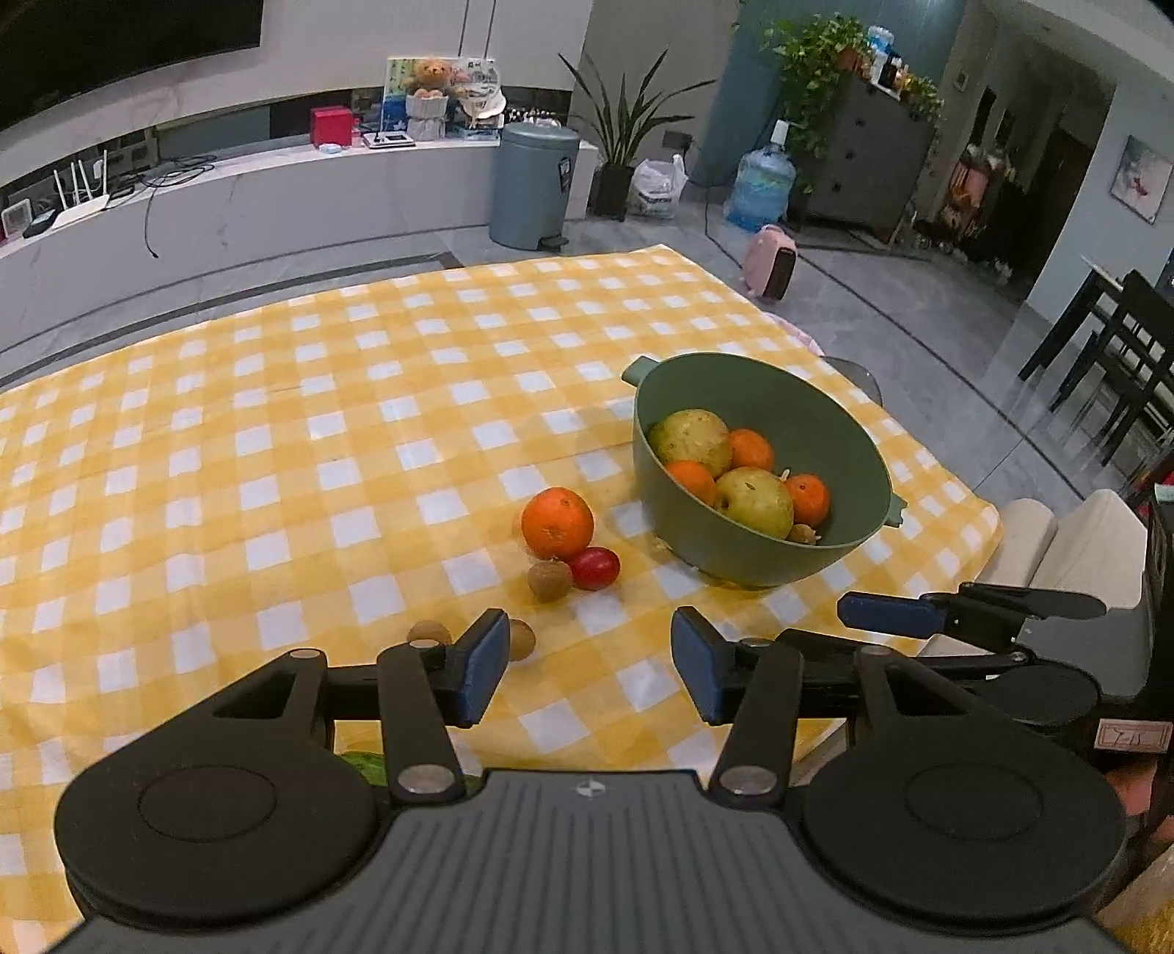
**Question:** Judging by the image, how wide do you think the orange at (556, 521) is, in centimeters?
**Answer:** 4.6 centimeters

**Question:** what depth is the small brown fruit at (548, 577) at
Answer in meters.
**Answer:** 0.323 meters

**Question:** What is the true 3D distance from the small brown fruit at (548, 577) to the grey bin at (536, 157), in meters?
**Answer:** 1.541 meters

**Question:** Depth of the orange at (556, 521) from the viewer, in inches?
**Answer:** 13.2 inches

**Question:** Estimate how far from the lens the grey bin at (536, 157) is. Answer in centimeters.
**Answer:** 142.9 centimeters

